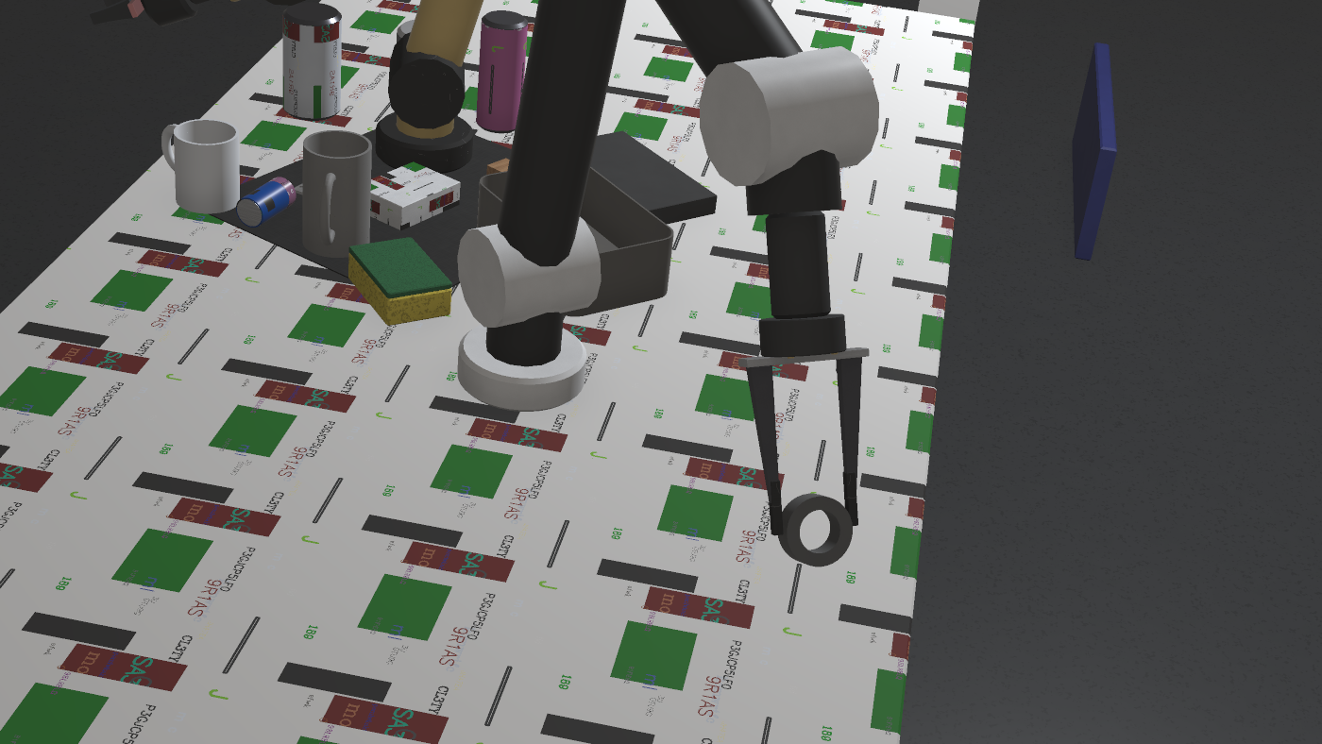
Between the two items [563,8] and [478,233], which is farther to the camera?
[478,233]

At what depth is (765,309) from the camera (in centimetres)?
191.3

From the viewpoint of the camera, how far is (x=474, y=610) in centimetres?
145.3

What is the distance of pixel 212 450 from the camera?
1.601m

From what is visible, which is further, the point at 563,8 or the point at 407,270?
the point at 407,270

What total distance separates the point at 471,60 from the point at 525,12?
198 millimetres

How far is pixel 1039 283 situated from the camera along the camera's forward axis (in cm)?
383.1

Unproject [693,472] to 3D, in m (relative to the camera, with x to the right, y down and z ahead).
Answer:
(0.028, 0.087, 1.646)

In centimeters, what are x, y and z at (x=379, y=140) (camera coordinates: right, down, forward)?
(-31.2, -25.7, 210.5)

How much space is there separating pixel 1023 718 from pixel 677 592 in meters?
1.307

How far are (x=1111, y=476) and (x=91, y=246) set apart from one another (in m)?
1.921

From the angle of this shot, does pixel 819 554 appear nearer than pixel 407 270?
Yes

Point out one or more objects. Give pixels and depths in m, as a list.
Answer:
- battery [265, 202]: 1.942 m

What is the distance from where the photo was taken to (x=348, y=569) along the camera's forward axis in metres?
1.480

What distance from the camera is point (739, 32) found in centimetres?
135.5

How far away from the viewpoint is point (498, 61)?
2.168m

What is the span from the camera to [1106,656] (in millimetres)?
2805

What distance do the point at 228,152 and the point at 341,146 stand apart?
0.122m
